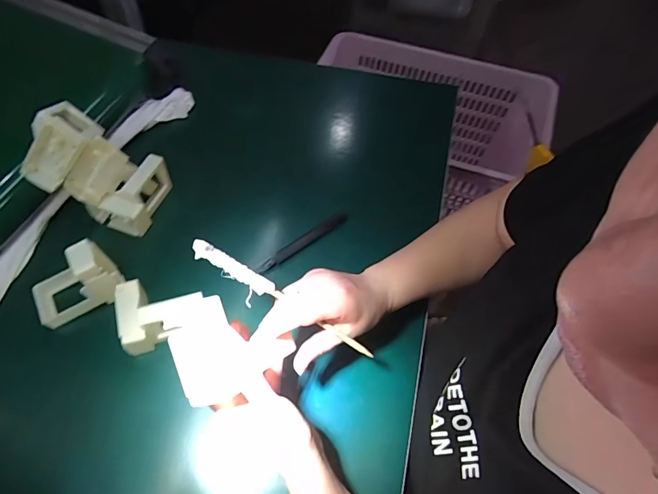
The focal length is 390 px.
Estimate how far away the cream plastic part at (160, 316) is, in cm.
45.5
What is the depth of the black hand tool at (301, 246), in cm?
52.2
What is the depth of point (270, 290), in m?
0.348
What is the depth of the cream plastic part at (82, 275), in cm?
46.5
